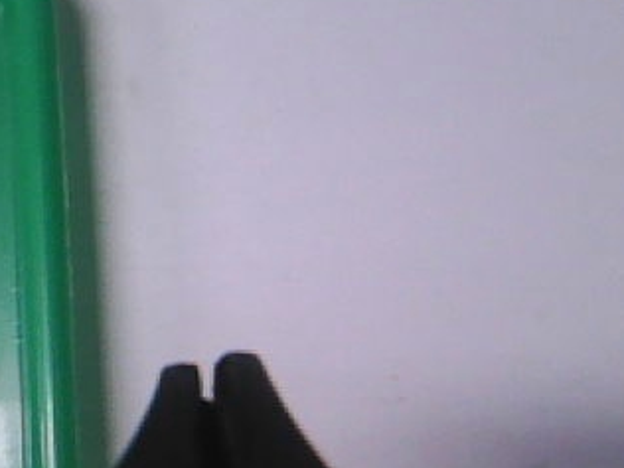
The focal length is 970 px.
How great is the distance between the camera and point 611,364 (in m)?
0.290

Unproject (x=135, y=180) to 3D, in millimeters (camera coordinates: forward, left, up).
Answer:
(297, 55, 16)

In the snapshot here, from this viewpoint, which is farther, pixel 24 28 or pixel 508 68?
pixel 508 68

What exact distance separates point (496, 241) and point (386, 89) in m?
0.057

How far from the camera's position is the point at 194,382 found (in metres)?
0.108

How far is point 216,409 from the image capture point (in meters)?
0.101

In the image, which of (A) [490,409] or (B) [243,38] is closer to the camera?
(A) [490,409]

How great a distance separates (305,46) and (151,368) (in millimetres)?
112

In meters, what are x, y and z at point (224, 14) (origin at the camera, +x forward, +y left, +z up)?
(0.310, 0.028, 0.071)

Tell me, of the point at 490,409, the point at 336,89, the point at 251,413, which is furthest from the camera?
the point at 336,89

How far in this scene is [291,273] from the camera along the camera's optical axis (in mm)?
293

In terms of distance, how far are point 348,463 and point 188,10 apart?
0.486ft

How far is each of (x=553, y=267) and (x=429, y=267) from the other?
0.035m

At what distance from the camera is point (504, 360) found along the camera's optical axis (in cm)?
28.9

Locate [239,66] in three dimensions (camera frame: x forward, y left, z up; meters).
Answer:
(0.307, 0.023, 0.053)

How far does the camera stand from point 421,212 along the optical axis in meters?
0.298

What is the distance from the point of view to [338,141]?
11.91 inches

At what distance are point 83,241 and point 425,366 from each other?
0.353 ft

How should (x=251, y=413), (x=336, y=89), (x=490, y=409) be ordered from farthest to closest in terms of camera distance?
(x=336, y=89) → (x=490, y=409) → (x=251, y=413)

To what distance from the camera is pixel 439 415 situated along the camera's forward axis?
0.285 metres

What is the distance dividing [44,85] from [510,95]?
0.143 m

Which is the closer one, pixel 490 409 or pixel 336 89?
pixel 490 409

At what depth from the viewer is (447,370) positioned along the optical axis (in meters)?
0.288
